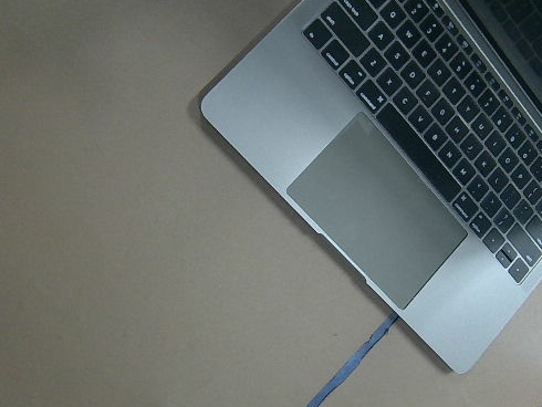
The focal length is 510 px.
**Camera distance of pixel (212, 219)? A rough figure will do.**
The depth of pixel (212, 219) is 37 cm.

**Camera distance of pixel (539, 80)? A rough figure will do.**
The depth of pixel (539, 80) is 43 cm.

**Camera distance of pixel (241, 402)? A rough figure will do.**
The depth of pixel (241, 402) is 38 cm.

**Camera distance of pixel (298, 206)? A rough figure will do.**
The depth of pixel (298, 206) is 38 cm.

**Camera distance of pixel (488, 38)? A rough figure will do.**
The depth of pixel (488, 38) is 42 cm.

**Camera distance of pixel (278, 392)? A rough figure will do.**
The depth of pixel (278, 392) is 38 cm.

